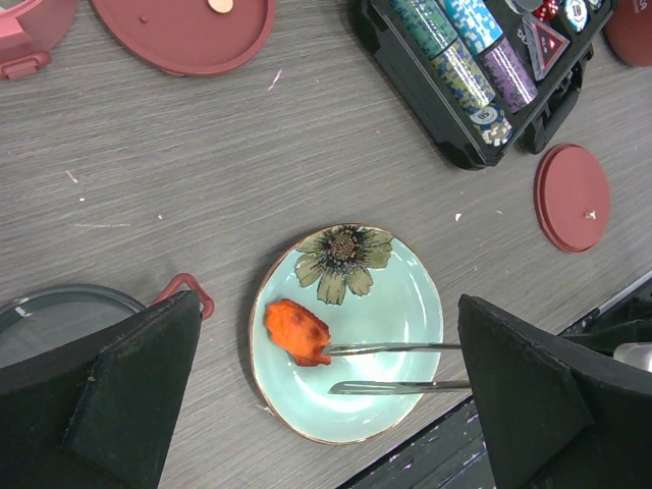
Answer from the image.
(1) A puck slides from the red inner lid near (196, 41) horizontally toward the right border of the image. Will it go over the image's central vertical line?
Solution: yes
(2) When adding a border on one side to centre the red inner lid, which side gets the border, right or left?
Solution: left
